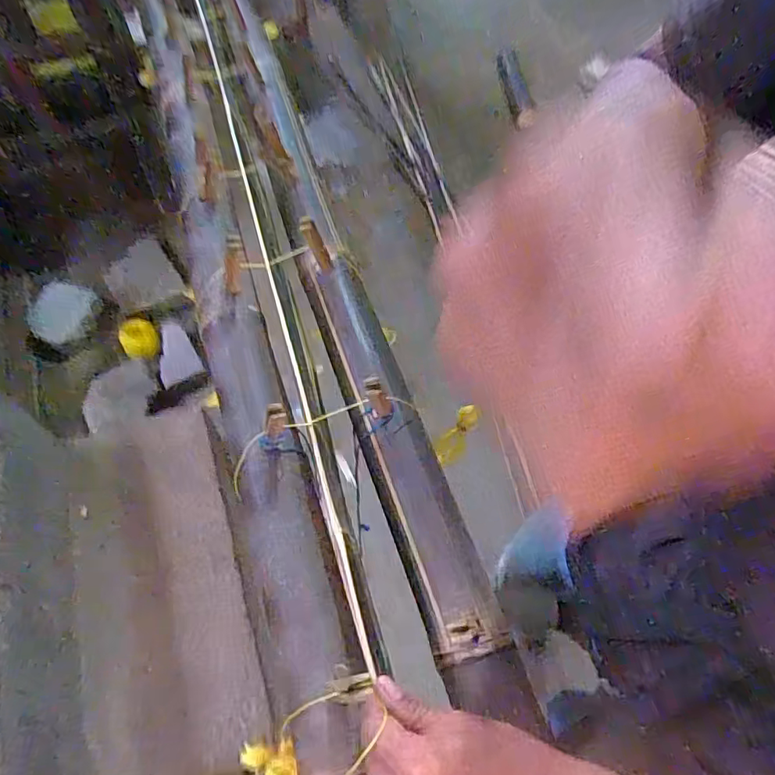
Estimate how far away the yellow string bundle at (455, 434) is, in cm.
54.3
